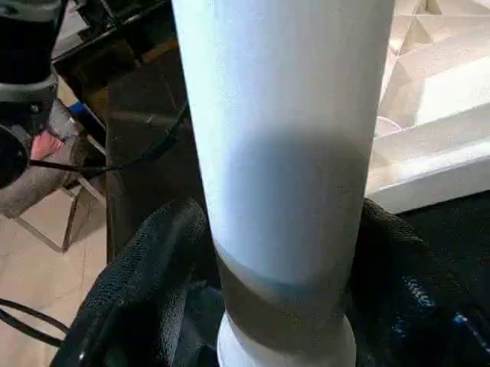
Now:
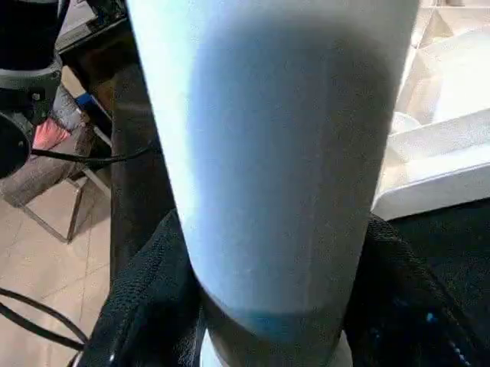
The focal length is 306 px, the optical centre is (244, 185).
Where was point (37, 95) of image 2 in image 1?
[36, 107]
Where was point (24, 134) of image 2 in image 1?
[23, 146]
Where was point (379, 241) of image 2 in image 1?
on the gripper
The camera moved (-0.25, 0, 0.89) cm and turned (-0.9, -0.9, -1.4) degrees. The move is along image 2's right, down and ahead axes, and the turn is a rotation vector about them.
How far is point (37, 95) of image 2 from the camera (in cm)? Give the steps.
Same point in image 1: (36, 107)
Lens distortion: small
Corrected for the turn = (36, 107) rotated by (0.9, 0.9, 1.4) degrees = (44, 98)
Parallax in x = 44 − 37 = 7 px, too small to triangulate
Depth by eye ≈ 21.8 cm
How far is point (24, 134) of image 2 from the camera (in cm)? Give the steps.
Same point in image 1: (23, 146)
Lens distortion: small
Corrected for the turn = (23, 146) rotated by (0.9, 0.9, 1.4) degrees = (31, 136)
Parallax in x = 31 − 24 = 7 px, too small to triangulate
Depth by eye ≈ 22.3 cm
